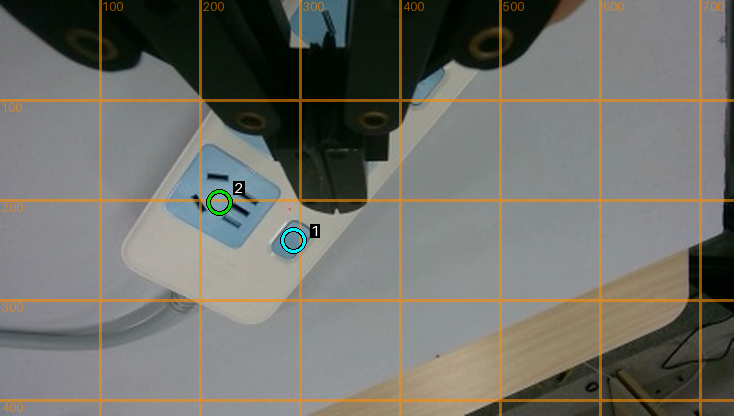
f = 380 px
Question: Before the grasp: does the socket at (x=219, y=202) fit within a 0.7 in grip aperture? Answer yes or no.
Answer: No

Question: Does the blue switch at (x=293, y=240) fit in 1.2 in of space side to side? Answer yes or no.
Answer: Yes

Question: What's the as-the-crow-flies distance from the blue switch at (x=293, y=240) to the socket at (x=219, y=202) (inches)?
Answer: 1.3 in

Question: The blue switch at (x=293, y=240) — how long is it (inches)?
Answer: 0.7 in

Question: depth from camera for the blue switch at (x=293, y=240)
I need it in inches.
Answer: 6.3 in

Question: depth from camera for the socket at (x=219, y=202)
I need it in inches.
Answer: 5.9 in

